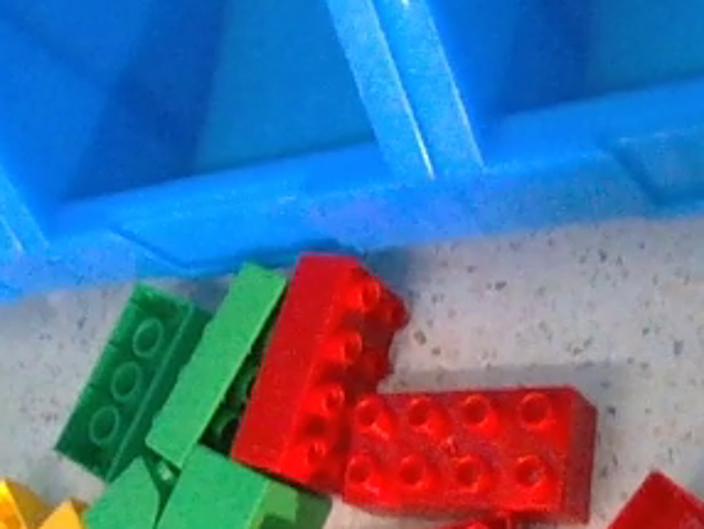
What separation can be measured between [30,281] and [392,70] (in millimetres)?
183

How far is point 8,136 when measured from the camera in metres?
0.30

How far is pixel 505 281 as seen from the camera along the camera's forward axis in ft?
0.92

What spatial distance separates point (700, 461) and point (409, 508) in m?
0.07

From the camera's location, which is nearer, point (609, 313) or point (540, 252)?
point (609, 313)

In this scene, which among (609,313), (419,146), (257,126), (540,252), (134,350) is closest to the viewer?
(419,146)

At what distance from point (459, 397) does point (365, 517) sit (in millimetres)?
50

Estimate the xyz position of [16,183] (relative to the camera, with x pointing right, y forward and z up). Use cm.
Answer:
(-10.3, 30.4, 2.4)

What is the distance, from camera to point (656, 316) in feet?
0.82

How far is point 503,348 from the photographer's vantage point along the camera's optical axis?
0.27 metres

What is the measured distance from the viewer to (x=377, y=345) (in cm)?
28.4

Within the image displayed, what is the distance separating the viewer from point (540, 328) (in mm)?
269

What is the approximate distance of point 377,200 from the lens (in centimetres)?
25.2

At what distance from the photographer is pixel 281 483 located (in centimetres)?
26.5

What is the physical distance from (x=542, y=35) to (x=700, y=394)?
102mm

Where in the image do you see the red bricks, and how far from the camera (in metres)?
[444,456], 0.245 metres

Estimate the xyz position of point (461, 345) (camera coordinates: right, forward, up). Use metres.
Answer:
(0.032, 0.280, -0.024)

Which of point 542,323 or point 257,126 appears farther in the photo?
point 257,126
